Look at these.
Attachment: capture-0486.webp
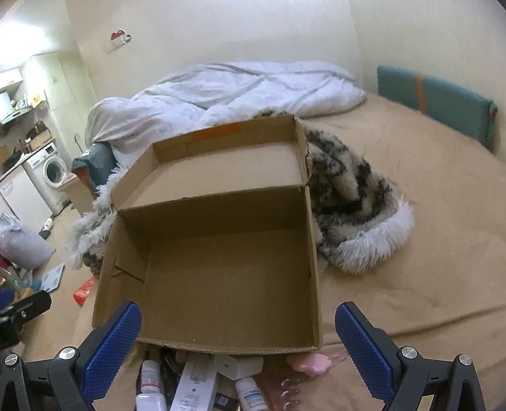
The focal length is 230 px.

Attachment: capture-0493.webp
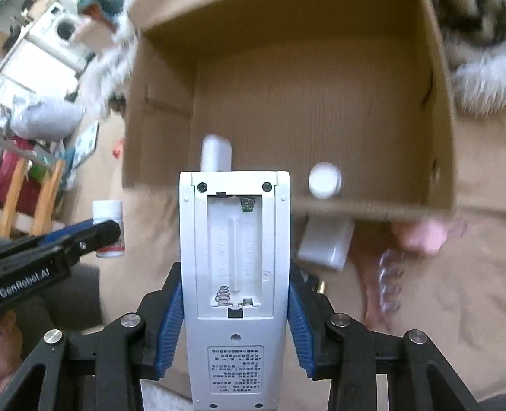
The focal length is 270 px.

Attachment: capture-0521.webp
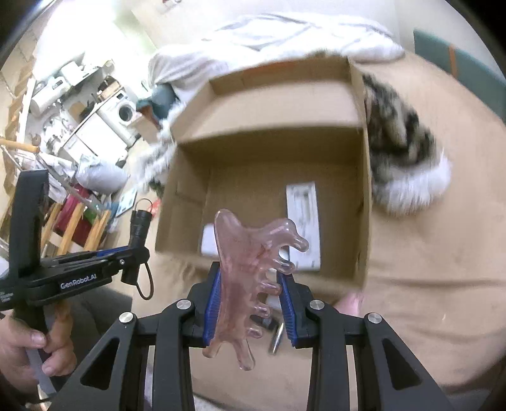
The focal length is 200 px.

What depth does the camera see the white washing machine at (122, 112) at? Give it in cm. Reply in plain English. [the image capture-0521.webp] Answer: Estimated at 210.7 centimeters.
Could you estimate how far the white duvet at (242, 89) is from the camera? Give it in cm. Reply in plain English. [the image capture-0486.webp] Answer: 112.7 centimeters, roughly.
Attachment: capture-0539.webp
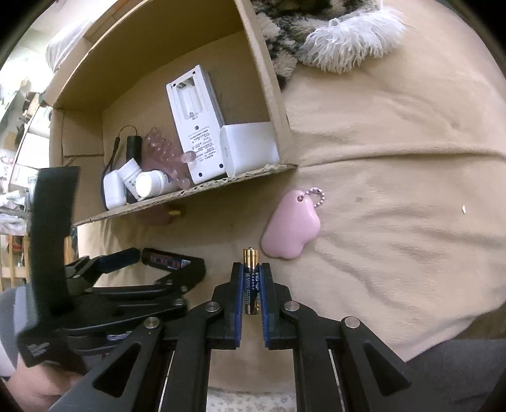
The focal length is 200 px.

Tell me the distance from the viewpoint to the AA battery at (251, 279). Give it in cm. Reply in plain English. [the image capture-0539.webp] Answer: 10.7 centimeters, roughly.
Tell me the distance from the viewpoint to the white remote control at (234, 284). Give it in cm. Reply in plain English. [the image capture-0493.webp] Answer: I'd say 10.8 centimeters.
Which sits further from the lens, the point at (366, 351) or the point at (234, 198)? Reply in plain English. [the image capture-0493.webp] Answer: I think the point at (234, 198).
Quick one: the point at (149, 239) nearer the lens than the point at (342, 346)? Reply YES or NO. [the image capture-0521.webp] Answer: NO
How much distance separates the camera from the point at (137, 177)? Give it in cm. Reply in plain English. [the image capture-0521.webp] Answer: About 47.6 centimeters.
